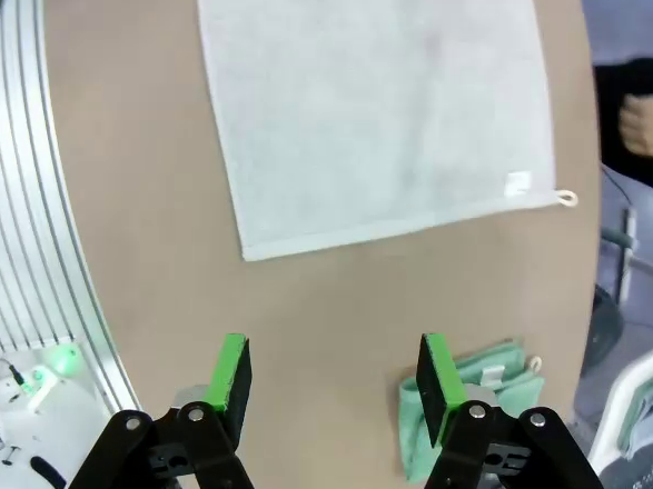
Prompt: What's farther from the viewpoint: the spot at pixel (6, 270) or the spot at pixel (256, 35)?
1: the spot at pixel (6, 270)
2: the spot at pixel (256, 35)
Response: 1

Prompt: How far is the spot at pixel (256, 35) to the spot at pixel (6, 270)?
1: 71 cm
2: 48 cm
Response: 2

Prompt: depth check: the spot at pixel (348, 328) beyond the spot at pixel (167, 31)?
1: Yes
2: No
Response: 1

Prompt: Which object lies further away from the lens, the spot at pixel (632, 435) or the spot at pixel (562, 295)?
1: the spot at pixel (632, 435)
2: the spot at pixel (562, 295)
Response: 1

